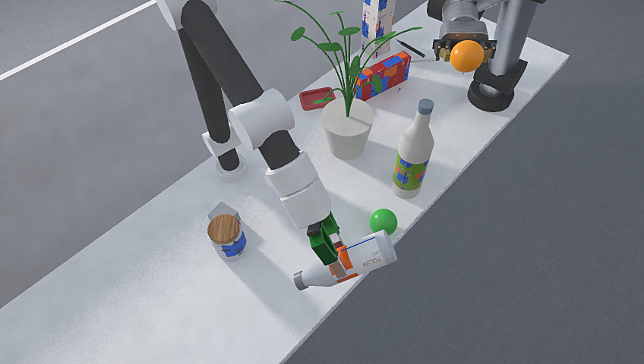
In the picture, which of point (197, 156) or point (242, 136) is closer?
point (242, 136)

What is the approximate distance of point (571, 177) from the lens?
1.872 meters

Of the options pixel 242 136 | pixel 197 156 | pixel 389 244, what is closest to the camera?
pixel 242 136

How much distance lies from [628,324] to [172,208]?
5.469 ft

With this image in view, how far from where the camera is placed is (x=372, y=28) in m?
1.266

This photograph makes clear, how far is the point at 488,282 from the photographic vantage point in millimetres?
1601

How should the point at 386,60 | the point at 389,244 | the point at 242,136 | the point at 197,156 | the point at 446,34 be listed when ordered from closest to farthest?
1. the point at 242,136
2. the point at 389,244
3. the point at 446,34
4. the point at 386,60
5. the point at 197,156

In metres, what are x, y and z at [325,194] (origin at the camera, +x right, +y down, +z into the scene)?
(0.005, 0.019, 0.614)

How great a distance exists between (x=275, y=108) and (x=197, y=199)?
585mm

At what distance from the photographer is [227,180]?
1.060 meters

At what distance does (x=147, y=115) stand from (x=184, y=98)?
141 mm

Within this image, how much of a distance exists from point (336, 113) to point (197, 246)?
0.485 meters

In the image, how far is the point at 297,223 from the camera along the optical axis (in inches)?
23.30

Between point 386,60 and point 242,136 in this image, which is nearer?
point 242,136

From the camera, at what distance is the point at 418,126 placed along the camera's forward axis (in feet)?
2.751

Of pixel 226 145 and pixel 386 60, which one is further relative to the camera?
pixel 386 60

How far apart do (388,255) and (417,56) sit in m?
0.938

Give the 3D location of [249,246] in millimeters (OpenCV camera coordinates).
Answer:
(-176, 157, 966)

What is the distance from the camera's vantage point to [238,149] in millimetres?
1143

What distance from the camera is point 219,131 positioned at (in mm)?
909

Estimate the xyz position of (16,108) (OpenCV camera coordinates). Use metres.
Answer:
(-0.774, -0.186, 1.010)

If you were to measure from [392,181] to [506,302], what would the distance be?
34.92 inches

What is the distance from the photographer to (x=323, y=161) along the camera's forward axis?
3.633 feet
